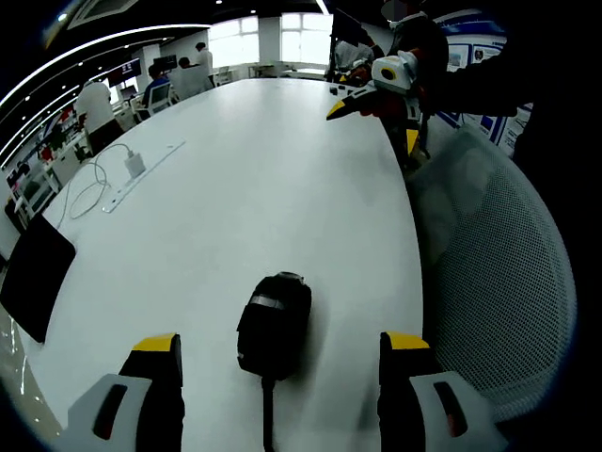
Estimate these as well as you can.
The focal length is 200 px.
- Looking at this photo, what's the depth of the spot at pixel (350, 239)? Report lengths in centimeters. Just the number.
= 27.2
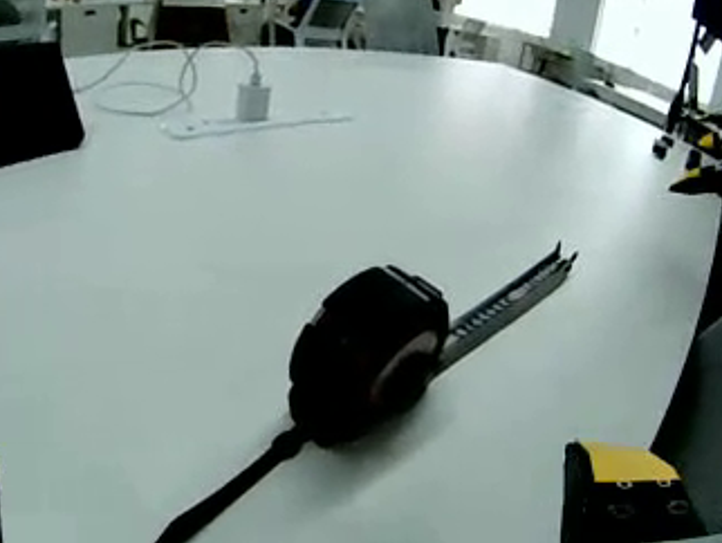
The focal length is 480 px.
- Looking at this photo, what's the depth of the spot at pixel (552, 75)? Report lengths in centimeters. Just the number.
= 470.5
